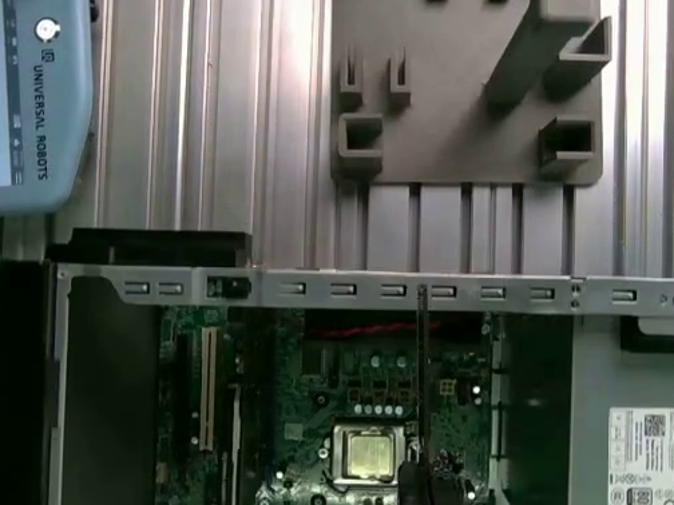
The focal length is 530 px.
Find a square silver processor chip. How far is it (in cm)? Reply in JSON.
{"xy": [369, 453], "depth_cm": 38.2}
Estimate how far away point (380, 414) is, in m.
0.388
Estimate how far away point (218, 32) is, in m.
0.404
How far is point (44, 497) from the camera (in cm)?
23.3
